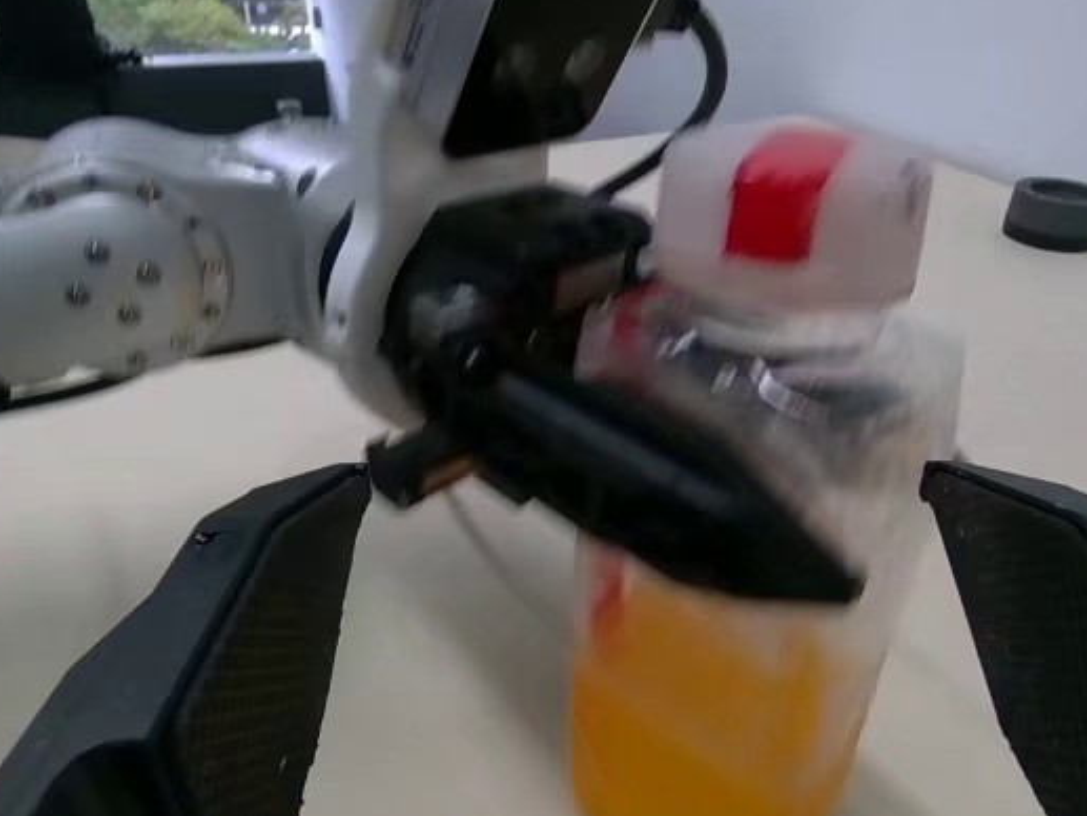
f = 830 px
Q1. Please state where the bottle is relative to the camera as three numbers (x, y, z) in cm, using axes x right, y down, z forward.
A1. 3.1, -0.7, 12.6

